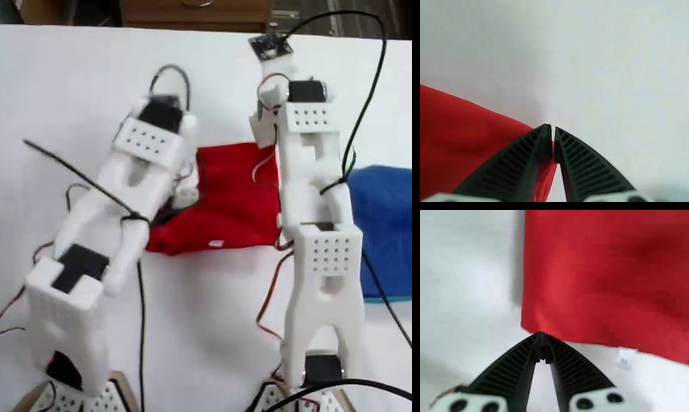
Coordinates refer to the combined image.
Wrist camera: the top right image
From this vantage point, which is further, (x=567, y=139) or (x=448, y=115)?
(x=448, y=115)

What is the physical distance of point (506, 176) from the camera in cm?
9.2

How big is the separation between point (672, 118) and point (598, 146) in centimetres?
5.8

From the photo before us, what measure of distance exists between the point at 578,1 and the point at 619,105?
0.08m

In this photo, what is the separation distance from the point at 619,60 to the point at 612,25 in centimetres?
2.5

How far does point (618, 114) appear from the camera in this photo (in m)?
0.17

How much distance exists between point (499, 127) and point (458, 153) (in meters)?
0.03

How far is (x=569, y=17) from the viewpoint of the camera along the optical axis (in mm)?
157

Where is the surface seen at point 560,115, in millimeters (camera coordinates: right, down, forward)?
(5, 11, 166)

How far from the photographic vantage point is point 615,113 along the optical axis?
0.546 feet

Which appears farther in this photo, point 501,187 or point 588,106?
point 588,106

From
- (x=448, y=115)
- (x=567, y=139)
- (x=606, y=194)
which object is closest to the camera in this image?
(x=606, y=194)

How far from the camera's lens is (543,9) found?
0.511ft

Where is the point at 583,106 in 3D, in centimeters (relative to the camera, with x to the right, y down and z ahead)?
(2.1, 0.4, 16.6)

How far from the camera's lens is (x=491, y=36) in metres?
0.16

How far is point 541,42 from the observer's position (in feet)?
0.52

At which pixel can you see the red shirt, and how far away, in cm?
(446, 140), 15.3 cm

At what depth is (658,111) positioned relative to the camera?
0.17 meters
